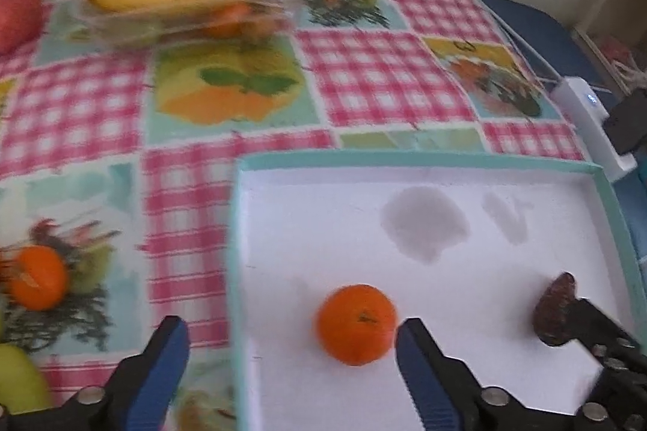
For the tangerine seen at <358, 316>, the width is 3.7 centimeters.
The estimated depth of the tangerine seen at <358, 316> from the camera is 15.9 centimeters.
